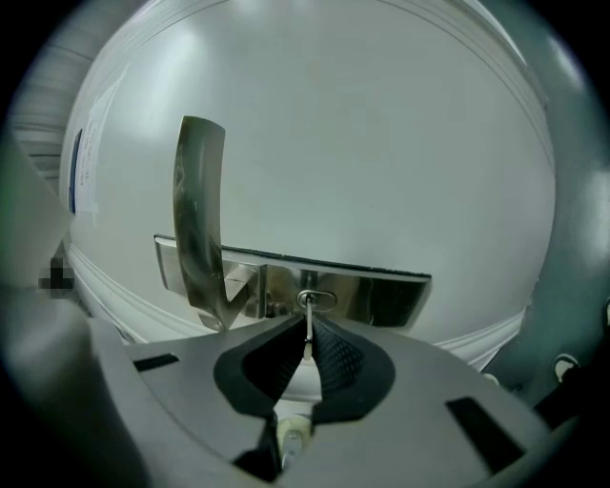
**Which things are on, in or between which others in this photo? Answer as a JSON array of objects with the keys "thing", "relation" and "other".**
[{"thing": "lock plate", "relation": "on", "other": "door"}, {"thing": "lever handle", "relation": "on", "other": "lock plate"}, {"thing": "key", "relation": "between", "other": "gripper fingers"}]

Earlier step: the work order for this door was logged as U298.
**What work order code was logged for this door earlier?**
The work order was logged as U298.

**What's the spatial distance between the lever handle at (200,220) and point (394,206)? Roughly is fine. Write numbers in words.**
Fourteen centimetres.

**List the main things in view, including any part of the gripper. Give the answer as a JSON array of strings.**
["white door", "lever handle", "metal lock plate", "keyhole", "key", "black gripper fingers"]

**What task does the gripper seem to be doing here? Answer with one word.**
Unlocking

